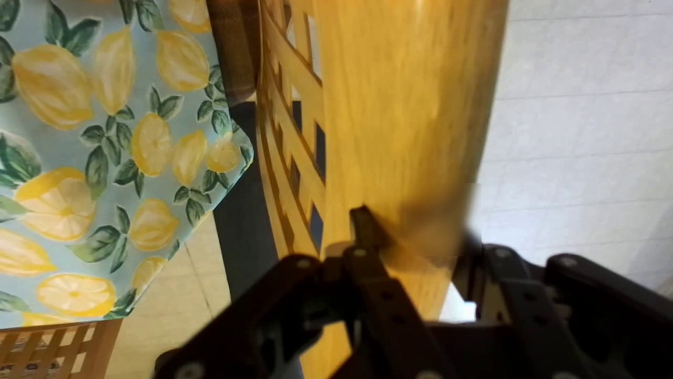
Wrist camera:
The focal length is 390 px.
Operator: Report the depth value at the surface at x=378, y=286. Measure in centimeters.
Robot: 10.0
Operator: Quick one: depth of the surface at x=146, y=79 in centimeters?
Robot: 44.8
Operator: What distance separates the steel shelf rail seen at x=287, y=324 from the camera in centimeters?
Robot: Not visible
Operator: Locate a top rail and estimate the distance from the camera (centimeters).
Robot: x=399, y=115, 12.9 cm
